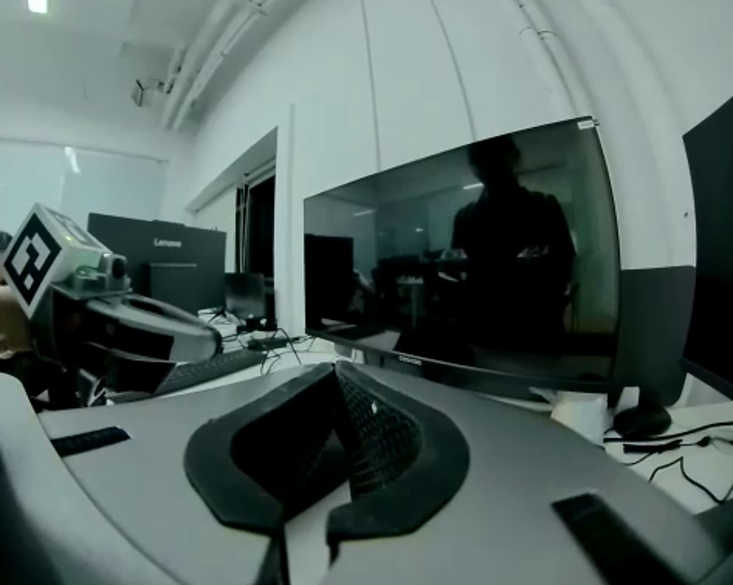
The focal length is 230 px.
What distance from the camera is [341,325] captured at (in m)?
0.530

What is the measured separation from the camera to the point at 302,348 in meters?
0.766

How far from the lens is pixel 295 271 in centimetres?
96.2

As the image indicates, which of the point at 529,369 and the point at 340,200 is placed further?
the point at 340,200

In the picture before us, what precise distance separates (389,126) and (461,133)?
9.41 inches

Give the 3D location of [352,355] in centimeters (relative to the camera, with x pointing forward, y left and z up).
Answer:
(64.9, 3.6, -17.4)

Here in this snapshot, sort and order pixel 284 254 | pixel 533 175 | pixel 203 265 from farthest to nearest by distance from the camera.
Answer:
1. pixel 284 254
2. pixel 203 265
3. pixel 533 175

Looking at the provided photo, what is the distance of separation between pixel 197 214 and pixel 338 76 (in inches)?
96.08

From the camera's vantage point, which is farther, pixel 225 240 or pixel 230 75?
pixel 230 75

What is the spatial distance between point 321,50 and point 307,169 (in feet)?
2.122

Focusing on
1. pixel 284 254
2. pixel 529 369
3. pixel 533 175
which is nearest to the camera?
pixel 533 175

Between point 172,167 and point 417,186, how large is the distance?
307.0 centimetres

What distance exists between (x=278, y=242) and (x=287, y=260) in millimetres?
106

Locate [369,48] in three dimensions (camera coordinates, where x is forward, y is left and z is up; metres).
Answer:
(0.609, -0.047, 0.920)

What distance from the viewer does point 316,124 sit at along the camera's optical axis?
809 millimetres

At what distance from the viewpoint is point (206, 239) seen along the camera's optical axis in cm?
77.3

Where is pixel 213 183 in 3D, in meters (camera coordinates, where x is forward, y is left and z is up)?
(1.569, 1.289, 0.893)

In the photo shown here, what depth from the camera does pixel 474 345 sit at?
0.355 metres

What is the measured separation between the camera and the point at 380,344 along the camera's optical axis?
1.532 ft

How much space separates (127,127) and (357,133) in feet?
9.601

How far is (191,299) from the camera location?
67.1cm

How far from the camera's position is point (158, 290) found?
55.2 cm

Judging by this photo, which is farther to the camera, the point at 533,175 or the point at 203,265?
the point at 203,265
